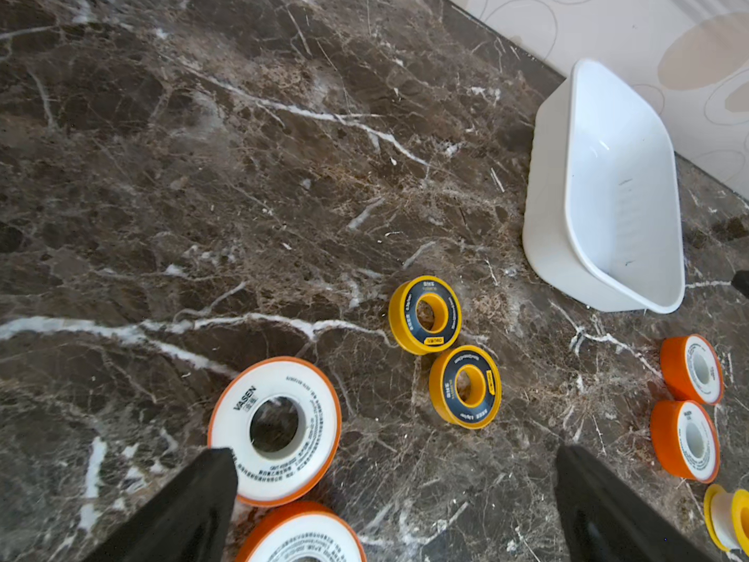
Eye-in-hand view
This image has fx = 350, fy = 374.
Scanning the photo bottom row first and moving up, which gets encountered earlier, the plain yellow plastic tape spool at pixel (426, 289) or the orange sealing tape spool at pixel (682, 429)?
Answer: the orange sealing tape spool
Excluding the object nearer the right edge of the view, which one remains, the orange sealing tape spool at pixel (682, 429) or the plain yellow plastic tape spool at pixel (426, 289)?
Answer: the plain yellow plastic tape spool
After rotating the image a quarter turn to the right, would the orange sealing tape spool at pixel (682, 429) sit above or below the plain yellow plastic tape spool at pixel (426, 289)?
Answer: below
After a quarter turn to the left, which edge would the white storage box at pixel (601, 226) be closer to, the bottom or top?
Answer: top
